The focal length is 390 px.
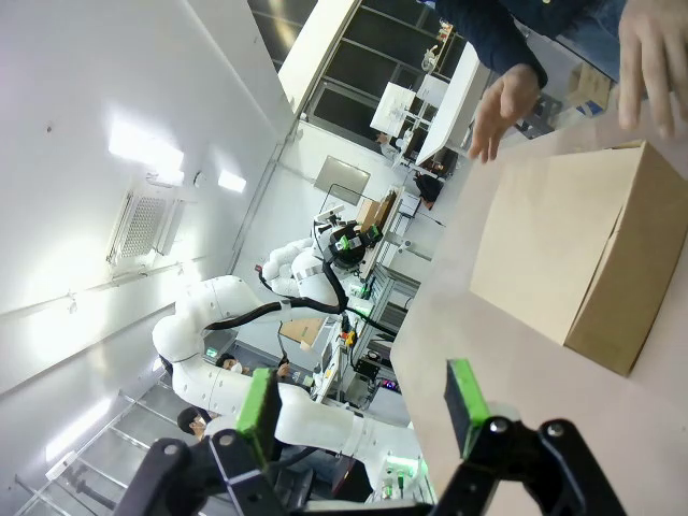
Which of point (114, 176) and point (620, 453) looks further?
point (114, 176)

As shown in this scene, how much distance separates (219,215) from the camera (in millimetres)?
4517

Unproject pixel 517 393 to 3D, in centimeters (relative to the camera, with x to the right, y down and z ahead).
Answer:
(21.0, 15.7, 42.0)

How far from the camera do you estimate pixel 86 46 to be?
135.1cm

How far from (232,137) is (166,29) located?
1.966 metres

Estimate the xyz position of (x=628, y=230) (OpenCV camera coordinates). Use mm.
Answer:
(226, -27, 250)

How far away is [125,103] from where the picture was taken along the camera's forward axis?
189.7 centimetres

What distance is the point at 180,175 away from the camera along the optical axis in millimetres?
2991

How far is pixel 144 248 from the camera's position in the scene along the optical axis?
9.579ft

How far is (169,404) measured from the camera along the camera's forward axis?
3.735 metres

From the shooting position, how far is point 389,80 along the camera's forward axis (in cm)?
558.6

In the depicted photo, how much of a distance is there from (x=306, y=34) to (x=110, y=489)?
6.262m

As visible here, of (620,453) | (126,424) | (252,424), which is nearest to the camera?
(252,424)

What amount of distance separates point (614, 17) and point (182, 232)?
12.584 ft

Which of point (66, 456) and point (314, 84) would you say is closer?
point (66, 456)

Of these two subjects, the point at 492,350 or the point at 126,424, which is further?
the point at 126,424

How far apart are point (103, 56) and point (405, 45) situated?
510.8cm

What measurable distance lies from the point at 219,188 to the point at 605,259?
4.311 m

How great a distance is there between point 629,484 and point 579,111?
2.177 m

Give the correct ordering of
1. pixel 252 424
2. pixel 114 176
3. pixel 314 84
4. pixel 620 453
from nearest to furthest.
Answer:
pixel 252 424, pixel 620 453, pixel 114 176, pixel 314 84

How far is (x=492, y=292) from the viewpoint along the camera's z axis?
0.438m

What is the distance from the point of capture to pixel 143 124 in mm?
2186

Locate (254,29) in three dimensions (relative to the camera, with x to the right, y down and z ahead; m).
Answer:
(-0.812, -2.103, 2.951)
